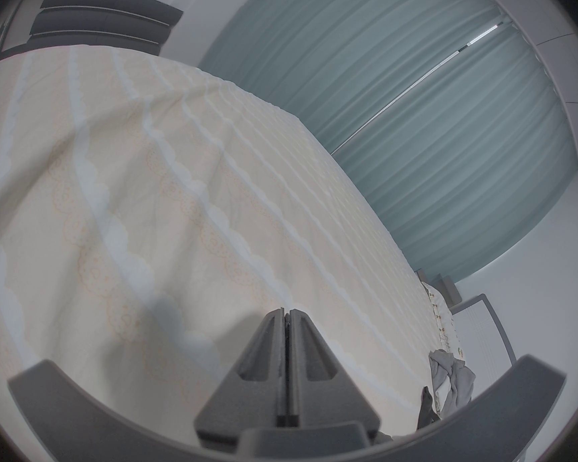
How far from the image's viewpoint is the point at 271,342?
67 mm

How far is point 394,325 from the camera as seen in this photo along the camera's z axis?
29.0cm

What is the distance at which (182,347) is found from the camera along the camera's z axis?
71 mm

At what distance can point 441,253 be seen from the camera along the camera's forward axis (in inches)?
47.91

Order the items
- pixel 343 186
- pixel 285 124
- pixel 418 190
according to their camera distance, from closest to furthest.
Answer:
1. pixel 285 124
2. pixel 343 186
3. pixel 418 190

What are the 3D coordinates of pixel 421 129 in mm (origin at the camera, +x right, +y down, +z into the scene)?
(935, -698, 914)

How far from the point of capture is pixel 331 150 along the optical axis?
120.3 centimetres

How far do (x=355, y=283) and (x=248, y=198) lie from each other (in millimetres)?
203

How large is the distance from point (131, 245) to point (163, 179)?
0.196 ft

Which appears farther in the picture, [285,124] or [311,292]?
[285,124]

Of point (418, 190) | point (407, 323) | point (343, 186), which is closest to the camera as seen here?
point (407, 323)

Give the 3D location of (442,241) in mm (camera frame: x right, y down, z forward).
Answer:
(1301, 98, 1175)

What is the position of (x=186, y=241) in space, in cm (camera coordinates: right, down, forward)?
(-6.8, 0.7, 10.5)

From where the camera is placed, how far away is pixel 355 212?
542 millimetres

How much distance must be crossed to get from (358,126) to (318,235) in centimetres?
119.5

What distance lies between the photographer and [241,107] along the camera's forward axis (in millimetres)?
329

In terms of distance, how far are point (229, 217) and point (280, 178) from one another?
139mm

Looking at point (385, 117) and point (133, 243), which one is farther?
point (385, 117)

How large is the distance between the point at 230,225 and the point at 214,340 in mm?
88

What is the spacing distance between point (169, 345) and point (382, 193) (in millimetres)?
1415

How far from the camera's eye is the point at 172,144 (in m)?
0.134

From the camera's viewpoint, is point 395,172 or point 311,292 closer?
point 311,292

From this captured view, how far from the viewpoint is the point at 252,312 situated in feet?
0.372
